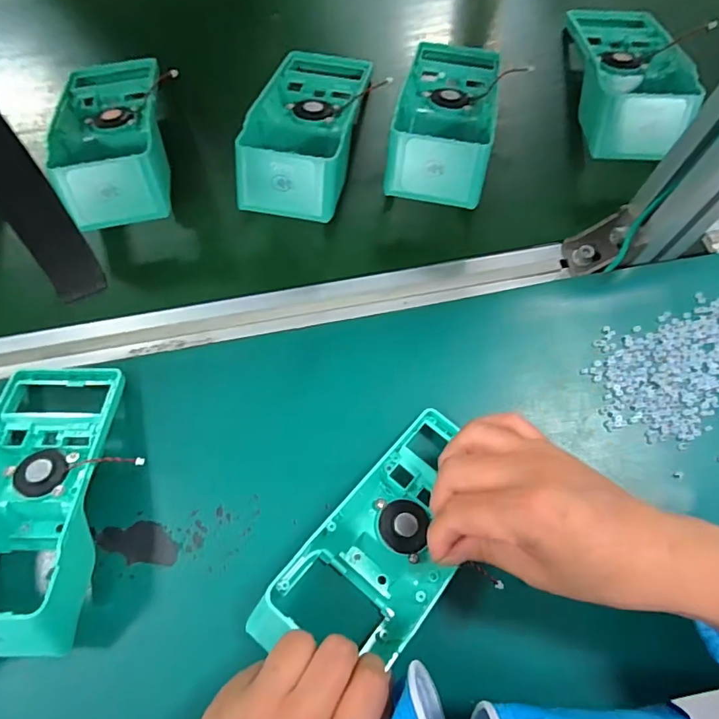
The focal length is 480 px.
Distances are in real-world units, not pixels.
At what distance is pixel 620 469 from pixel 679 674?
0.424 feet

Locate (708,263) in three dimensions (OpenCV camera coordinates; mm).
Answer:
(286, -76, 397)

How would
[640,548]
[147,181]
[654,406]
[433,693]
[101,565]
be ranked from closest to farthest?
[640,548] < [433,693] < [101,565] < [654,406] < [147,181]

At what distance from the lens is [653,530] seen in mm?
218

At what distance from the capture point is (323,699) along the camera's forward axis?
20.9 centimetres

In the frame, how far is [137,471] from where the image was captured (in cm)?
33.6

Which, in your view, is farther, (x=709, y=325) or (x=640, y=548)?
(x=709, y=325)

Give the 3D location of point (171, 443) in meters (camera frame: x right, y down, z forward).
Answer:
(-0.137, 0.063, 0.347)

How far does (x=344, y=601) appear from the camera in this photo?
12.90 inches

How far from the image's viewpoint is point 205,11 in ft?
1.893

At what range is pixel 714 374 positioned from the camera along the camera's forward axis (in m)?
0.358

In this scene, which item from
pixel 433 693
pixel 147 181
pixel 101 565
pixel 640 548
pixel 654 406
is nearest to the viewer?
pixel 640 548

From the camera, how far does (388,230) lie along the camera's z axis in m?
0.424

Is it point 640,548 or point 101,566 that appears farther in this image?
point 101,566

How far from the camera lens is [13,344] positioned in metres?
0.392

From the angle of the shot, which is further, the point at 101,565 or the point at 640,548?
the point at 101,565

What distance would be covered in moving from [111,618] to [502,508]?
268 millimetres

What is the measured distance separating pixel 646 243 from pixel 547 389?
5.04 inches

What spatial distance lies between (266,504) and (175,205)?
10.78 inches

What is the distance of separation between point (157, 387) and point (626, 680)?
14.80 inches

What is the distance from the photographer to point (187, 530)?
325 mm

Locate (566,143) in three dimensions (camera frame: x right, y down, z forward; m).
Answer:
(0.191, -0.196, 0.461)

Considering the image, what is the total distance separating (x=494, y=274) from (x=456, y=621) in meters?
0.266
